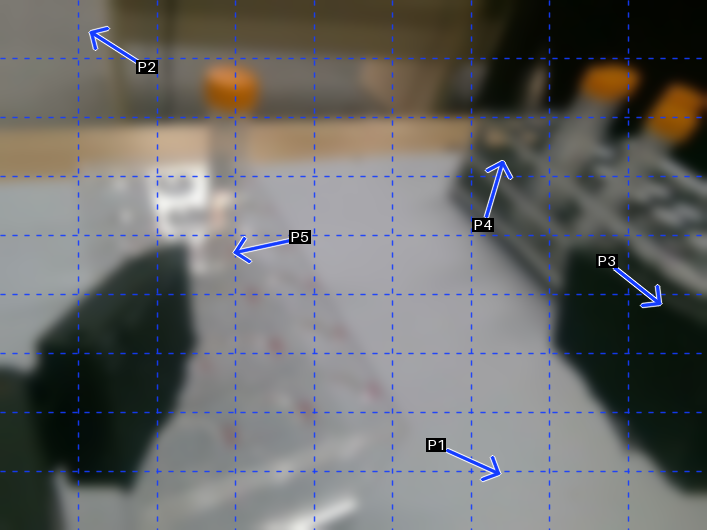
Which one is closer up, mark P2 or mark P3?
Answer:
mark P3
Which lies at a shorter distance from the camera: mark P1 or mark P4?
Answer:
mark P1
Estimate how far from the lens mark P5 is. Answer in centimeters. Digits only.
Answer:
19
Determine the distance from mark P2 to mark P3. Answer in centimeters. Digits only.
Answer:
257
